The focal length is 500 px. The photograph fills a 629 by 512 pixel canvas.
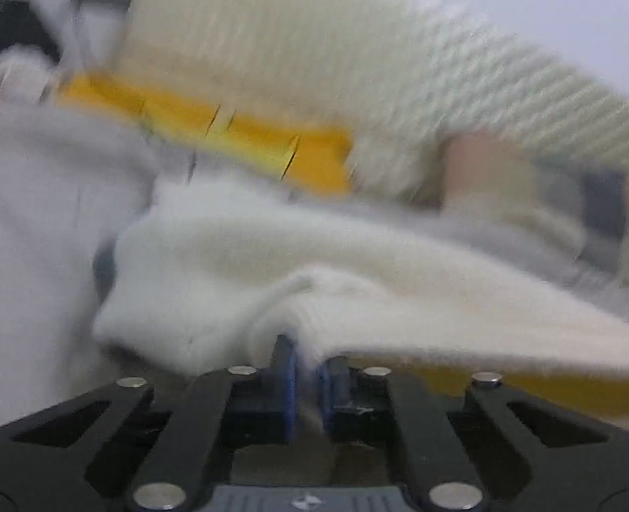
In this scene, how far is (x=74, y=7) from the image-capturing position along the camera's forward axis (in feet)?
3.81

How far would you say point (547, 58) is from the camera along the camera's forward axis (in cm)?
119.5

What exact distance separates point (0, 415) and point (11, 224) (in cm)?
27.8

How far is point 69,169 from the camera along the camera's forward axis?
26.34 inches

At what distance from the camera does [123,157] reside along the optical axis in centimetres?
73.9

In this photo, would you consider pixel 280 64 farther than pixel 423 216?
Yes

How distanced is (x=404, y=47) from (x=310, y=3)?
258 mm

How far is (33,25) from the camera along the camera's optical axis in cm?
106.6

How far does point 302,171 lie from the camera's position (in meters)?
0.96

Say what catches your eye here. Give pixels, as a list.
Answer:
- fluffy white sweater (282, 272)

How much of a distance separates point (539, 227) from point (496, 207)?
0.13 meters

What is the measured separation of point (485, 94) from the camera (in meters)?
1.22

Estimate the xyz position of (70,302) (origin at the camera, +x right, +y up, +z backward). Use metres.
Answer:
(-0.220, -0.044, -0.421)

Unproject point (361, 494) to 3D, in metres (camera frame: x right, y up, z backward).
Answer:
(0.006, -0.033, -0.064)

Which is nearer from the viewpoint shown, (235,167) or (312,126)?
(235,167)

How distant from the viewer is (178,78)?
1.16 meters

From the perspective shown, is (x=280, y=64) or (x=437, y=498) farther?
(x=280, y=64)

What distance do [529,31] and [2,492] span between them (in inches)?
58.44
